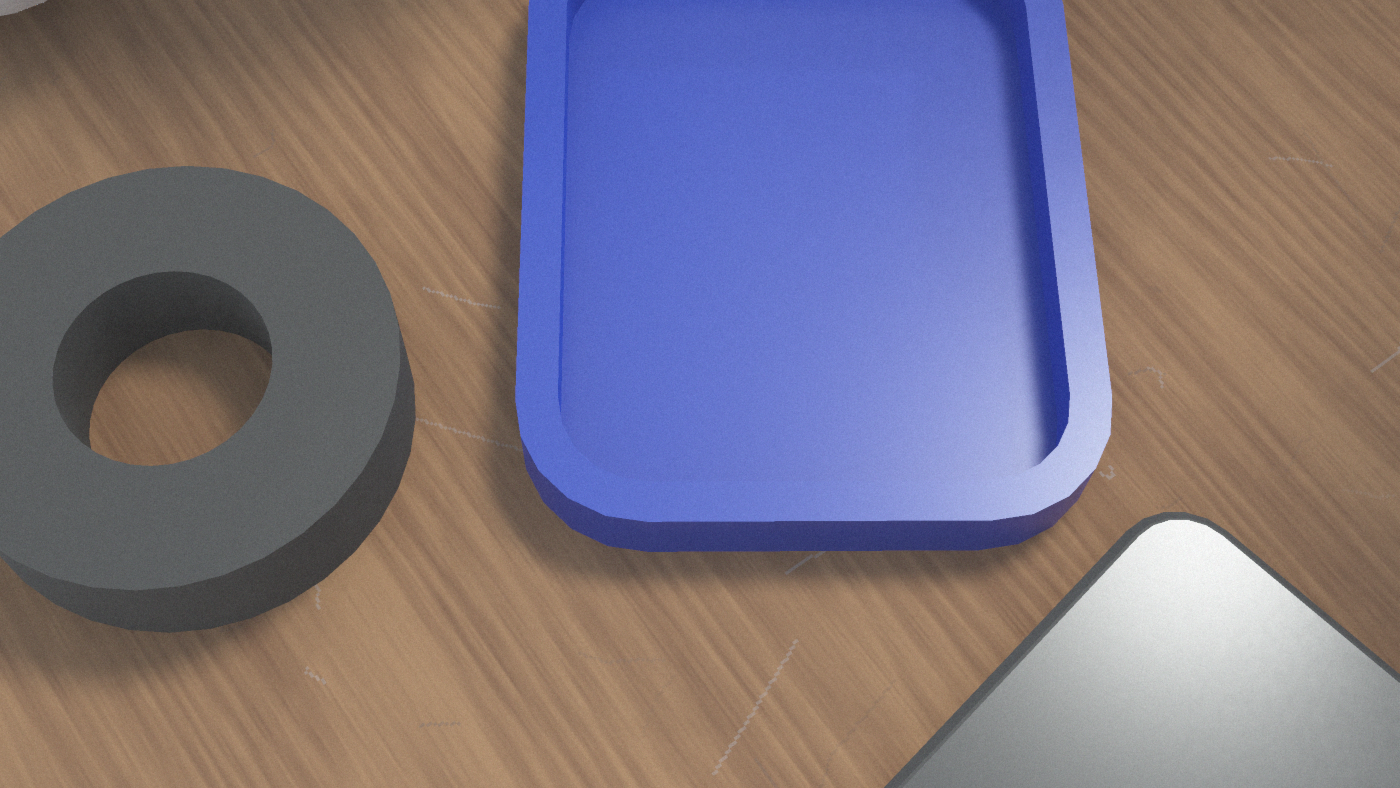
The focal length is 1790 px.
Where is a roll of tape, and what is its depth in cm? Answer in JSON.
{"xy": [238, 494], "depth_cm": 25.5}
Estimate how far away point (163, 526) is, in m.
0.25
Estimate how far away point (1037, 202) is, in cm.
29.5
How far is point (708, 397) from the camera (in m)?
0.28
